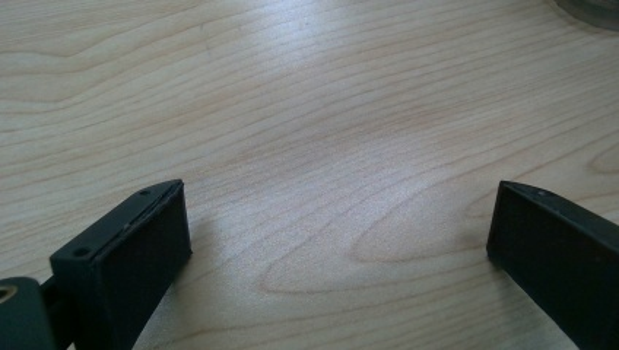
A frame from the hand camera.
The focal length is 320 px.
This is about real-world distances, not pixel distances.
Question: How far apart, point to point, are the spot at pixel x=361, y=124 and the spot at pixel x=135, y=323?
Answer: 0.091 m

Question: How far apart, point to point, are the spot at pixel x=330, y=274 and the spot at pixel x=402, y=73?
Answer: 0.085 m

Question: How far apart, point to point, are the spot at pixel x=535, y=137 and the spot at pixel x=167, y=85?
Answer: 0.141 m

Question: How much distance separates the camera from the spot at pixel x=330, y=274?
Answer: 0.094 m

